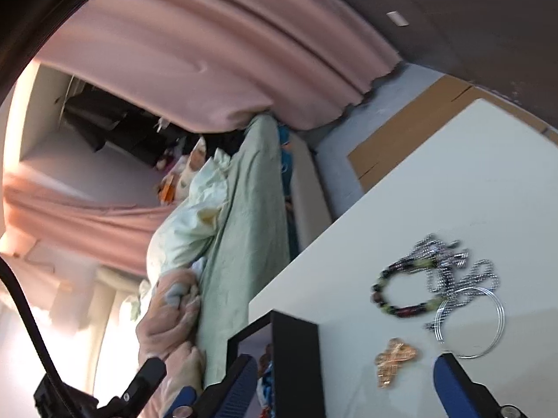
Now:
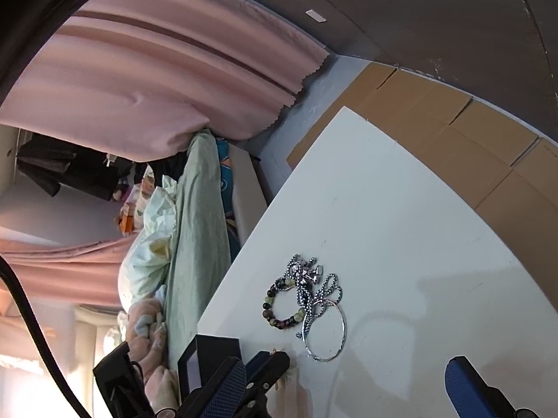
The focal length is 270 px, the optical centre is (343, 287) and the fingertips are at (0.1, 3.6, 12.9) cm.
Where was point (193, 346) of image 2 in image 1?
[261, 323]
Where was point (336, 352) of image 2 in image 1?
[484, 350]
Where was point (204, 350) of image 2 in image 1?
[281, 329]
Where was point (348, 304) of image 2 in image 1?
[506, 296]
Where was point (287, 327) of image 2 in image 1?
[410, 315]
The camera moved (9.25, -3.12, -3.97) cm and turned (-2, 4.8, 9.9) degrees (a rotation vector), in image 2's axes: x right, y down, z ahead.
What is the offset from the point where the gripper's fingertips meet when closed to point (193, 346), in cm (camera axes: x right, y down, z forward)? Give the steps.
In image 1: (261, 323)
Lens distortion: too large to triangulate
Depth ≈ 30.6 cm
Right of the camera ≈ -19.6 cm
Down from the camera ≈ 7.8 cm
From the fingertips = (right, down, depth) - fingertips = (-19.6, 7.8, 30.6) - (0.1, 3.6, 12.9) = (-19.7, 4.2, 17.7) cm
Would closing now pinch that exact spot? no
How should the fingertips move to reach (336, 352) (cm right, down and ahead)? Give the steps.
In image 1: (484, 350)
Lens distortion: too large to triangulate
Depth ≈ 20.8 cm
Right of the camera ≈ -0.6 cm
Down from the camera ≈ 5.2 cm
From the fingertips = (right, down, depth) - fingertips = (-0.6, 5.2, 20.8) - (0.1, 3.6, 12.9) = (-0.7, 1.6, 7.9) cm
Would closing now pinch that exact spot? no
